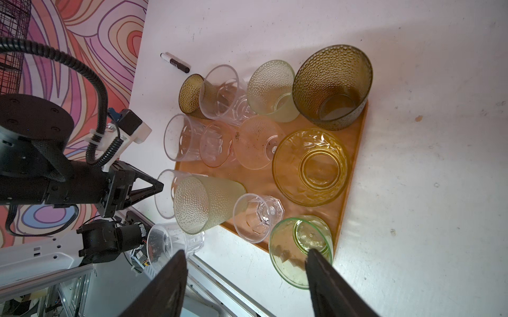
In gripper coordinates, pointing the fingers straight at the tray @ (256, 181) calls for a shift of 28 mm to the right and 98 mm down.
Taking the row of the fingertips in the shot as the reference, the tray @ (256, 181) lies above it.
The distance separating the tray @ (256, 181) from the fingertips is 239 mm.
